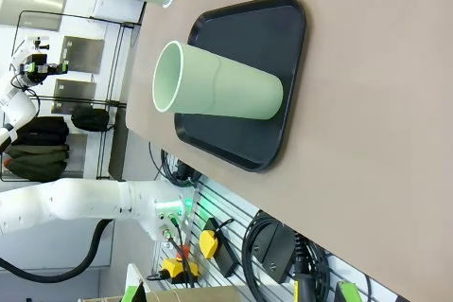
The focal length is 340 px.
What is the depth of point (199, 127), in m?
0.648
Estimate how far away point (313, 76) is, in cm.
40.9
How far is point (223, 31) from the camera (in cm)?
57.6
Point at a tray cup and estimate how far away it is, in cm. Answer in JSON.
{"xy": [217, 81], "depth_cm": 38.4}
